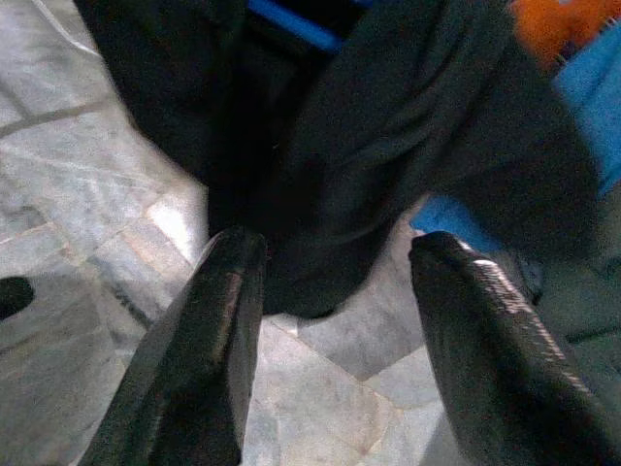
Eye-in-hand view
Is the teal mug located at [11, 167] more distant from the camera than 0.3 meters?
Can't see any teal mug.
For this image, determine the depth of pixel [17, 426].
0.615 meters.
